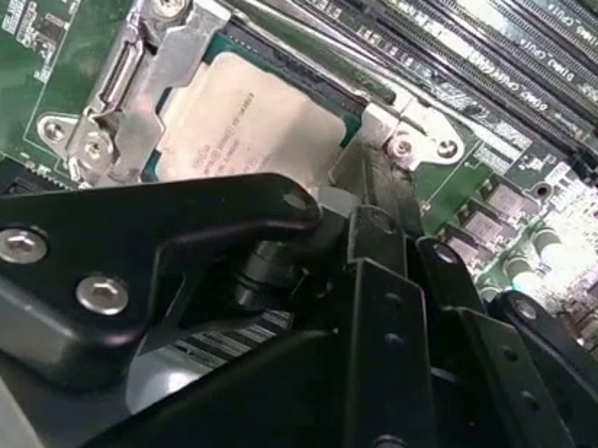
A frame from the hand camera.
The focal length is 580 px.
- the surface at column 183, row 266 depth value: 9.3 centimetres
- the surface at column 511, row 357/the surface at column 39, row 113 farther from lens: the surface at column 39, row 113
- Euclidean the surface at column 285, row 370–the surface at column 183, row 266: 2.5 centimetres
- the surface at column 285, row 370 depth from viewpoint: 7.9 centimetres
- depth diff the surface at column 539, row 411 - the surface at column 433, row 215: -9.2 centimetres
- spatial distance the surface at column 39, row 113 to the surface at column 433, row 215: 11.7 centimetres
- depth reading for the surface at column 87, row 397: 7.1 centimetres
